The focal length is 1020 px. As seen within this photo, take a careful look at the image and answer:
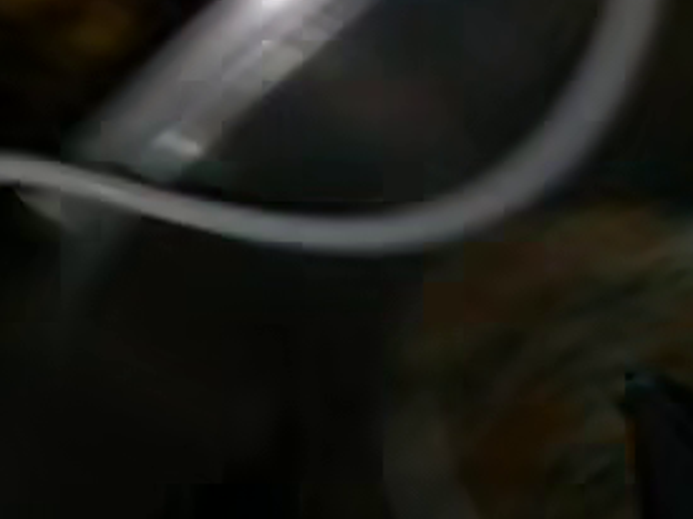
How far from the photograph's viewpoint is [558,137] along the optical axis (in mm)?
351

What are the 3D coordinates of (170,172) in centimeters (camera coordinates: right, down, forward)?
(-6.7, -3.3, 39.3)

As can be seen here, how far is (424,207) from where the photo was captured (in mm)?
378

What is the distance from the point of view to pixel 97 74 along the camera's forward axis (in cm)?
42.1

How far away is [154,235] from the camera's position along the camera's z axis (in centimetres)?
40.0

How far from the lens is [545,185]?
36.6cm

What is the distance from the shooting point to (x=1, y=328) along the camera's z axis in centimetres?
38.9

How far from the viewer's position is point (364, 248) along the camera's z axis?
0.392m

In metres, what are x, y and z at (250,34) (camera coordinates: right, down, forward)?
(-0.034, -0.080, 0.367)

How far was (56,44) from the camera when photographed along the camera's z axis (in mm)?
433

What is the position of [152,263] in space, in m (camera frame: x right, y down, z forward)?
(-0.075, 0.001, 0.401)

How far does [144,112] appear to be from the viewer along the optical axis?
391 millimetres
